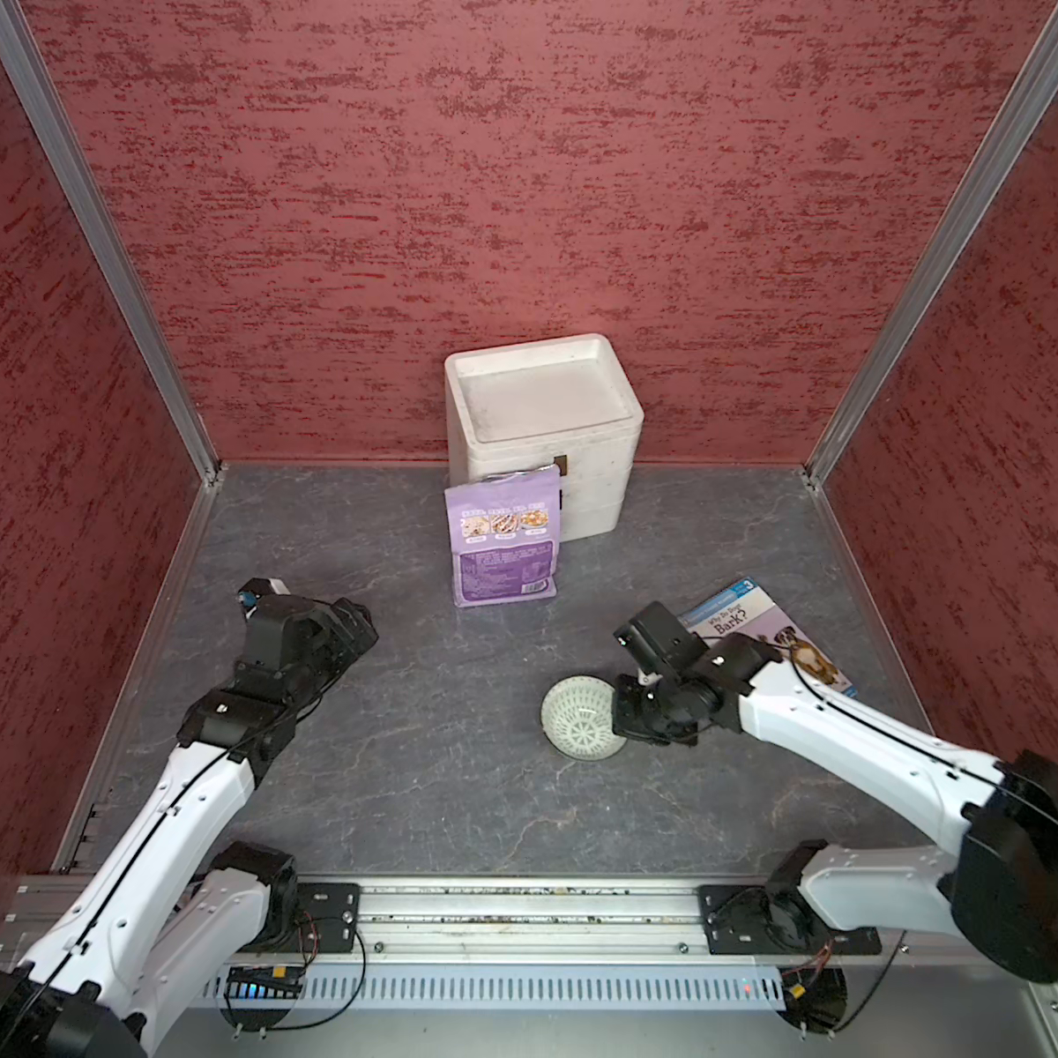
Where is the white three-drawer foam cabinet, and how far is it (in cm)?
(576, 406), 98.9 cm
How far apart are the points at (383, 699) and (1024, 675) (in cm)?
83.6
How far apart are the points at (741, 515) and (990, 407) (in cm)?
40.0
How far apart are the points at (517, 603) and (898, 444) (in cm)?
67.5
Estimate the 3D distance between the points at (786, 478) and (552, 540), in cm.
55.5
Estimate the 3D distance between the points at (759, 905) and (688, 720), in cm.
27.7
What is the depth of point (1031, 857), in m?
0.410
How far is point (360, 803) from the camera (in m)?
0.839
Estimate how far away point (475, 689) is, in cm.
94.4
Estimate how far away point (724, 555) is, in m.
1.103
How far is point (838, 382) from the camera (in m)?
1.120
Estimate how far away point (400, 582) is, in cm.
106.4
